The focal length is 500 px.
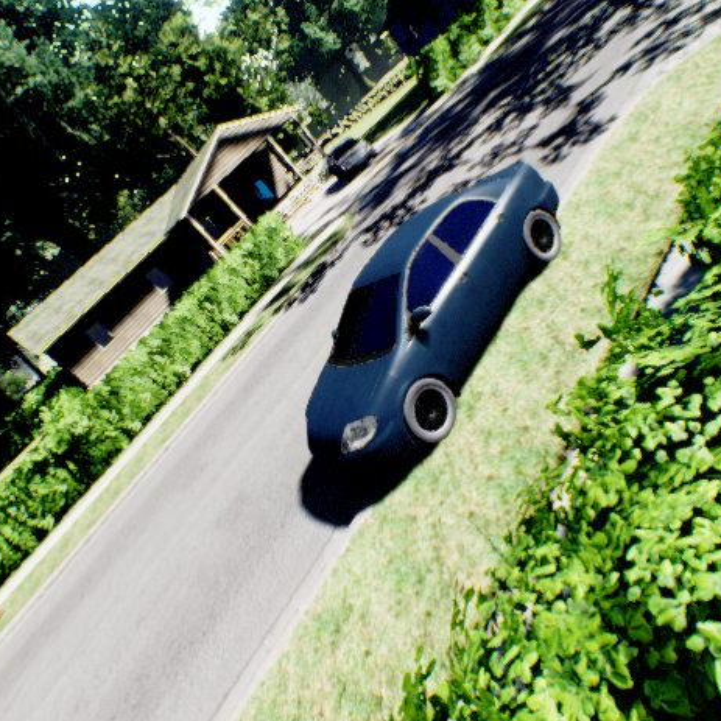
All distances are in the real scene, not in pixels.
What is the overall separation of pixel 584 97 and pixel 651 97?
270cm

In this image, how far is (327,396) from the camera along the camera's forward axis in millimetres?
6301

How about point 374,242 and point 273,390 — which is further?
point 374,242

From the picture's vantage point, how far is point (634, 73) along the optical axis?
9932 mm

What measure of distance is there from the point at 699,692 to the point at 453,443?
13.4 feet

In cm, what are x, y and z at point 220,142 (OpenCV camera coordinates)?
(-830, -1293, 2785)

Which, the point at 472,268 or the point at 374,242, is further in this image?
the point at 374,242

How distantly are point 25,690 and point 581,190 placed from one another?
1232 cm

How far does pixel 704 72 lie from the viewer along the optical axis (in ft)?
25.9

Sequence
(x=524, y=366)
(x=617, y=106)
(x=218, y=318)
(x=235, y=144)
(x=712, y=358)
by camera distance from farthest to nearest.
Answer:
1. (x=235, y=144)
2. (x=218, y=318)
3. (x=617, y=106)
4. (x=524, y=366)
5. (x=712, y=358)

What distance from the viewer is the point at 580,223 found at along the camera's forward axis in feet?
23.5

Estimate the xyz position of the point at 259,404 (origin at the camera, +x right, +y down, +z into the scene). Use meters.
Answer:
(-2.24, 0.91, 10.80)

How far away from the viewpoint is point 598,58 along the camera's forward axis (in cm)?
1209

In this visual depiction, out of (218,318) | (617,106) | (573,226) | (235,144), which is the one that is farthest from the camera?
(235,144)

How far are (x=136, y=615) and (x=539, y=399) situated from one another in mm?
6878

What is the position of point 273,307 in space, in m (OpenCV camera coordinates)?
(-2.88, -1.77, 15.94)

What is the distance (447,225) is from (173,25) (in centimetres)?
5466

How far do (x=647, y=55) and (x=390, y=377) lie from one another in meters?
9.53

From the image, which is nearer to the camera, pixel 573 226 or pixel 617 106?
pixel 573 226

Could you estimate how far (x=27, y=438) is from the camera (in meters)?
39.3

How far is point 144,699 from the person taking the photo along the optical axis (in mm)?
6216

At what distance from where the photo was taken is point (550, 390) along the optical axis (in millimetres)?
5287

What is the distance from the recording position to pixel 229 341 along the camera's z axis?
16681 mm
